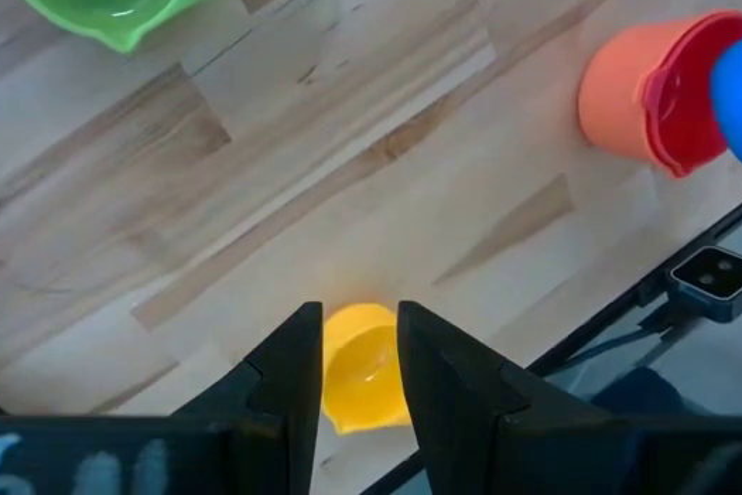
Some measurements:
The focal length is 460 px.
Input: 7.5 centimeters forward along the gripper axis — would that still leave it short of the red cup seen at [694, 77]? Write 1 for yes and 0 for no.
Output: 1
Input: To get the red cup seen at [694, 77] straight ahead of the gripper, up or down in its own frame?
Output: Up.
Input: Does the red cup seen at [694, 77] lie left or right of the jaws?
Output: Right.
